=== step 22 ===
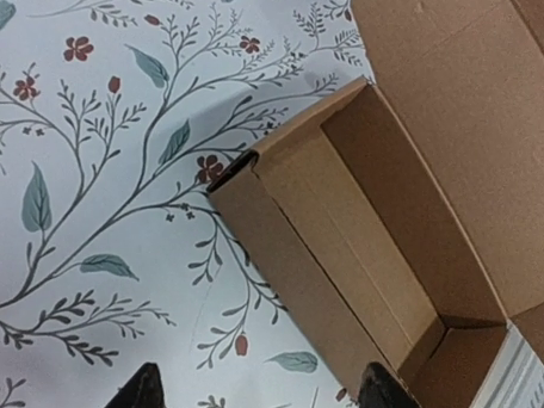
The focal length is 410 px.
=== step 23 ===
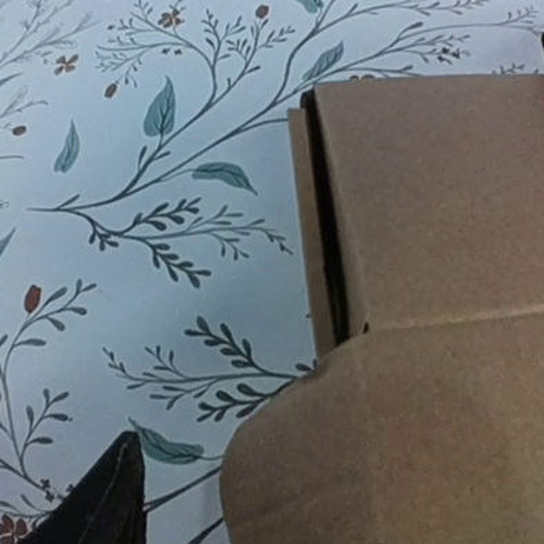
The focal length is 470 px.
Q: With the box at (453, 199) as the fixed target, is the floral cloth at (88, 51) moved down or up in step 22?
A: down
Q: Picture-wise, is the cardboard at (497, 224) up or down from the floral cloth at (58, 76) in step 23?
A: down
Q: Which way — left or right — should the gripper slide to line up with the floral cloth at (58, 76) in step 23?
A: left
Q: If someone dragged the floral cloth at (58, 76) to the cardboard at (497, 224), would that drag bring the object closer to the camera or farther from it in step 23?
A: closer
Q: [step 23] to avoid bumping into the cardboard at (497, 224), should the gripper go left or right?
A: left
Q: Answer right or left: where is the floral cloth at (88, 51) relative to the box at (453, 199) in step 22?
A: left
